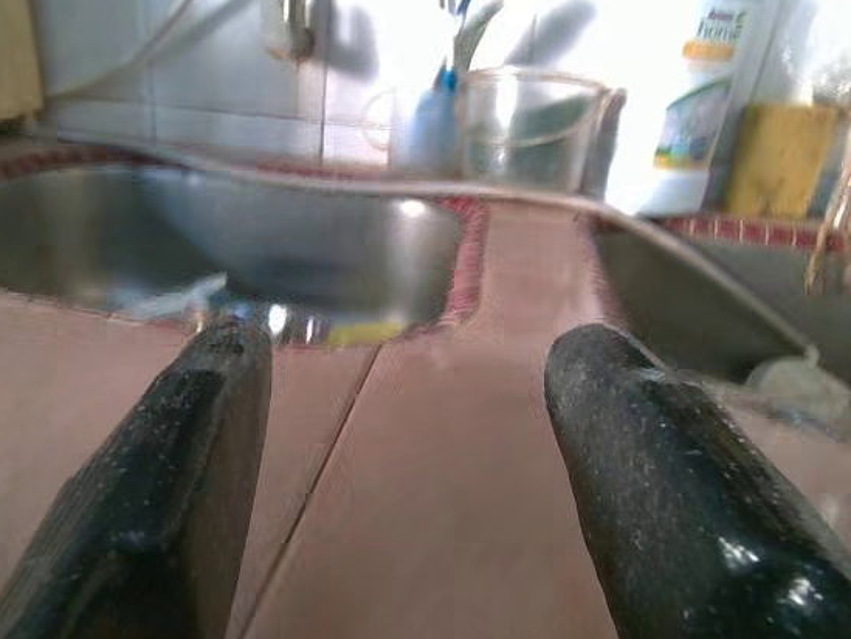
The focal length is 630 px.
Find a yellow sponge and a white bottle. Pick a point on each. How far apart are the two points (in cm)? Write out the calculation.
Yellow sponge: at (778, 157), depth ≈ 50.5 cm
White bottle: at (710, 70), depth ≈ 45.0 cm
Gap across the image ≈ 10.0 cm
Depth gap = 50.5 − 45.0 = 5.5 cm
Distance = √(gap across the image² + depth gap²) = √(10.0² + 5.5²) = 11.4 cm
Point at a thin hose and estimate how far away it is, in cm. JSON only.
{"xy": [479, 193], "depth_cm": 50.6}
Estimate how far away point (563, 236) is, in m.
0.424
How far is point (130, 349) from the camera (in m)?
0.234
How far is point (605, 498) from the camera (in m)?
0.079
